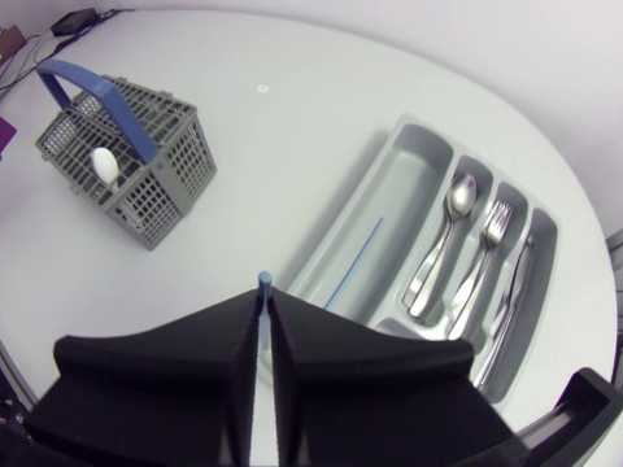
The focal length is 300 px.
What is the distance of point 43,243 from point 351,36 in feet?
2.320

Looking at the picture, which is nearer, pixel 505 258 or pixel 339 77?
pixel 505 258

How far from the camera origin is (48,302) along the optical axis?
28.9 cm

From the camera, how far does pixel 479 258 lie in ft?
1.120

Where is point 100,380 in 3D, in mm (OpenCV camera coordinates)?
(-34, 26, 36)

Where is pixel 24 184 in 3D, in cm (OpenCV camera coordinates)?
(-55.5, -8.9, 36.4)

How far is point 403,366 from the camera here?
0.041m

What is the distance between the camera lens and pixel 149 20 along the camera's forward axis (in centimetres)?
59.0

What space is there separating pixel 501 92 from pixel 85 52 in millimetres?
1098

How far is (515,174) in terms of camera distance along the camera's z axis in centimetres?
40.4

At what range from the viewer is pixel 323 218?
0.359 m

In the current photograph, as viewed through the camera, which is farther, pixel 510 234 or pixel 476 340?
pixel 510 234

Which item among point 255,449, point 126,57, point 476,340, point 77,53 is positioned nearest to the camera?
point 255,449

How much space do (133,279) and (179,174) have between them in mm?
147

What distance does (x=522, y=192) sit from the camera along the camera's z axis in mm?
319

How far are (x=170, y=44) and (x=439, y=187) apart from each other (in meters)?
0.633

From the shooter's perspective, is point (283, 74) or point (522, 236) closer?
point (522, 236)

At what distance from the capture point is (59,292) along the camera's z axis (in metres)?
0.297

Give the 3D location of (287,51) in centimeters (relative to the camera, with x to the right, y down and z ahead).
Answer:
(-3.6, -35.5, 49.7)

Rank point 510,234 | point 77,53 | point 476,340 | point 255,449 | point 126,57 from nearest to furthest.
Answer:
point 255,449, point 476,340, point 510,234, point 126,57, point 77,53

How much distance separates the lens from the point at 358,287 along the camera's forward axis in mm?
326

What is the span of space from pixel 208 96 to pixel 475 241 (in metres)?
0.463

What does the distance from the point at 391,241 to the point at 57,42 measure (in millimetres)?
1290
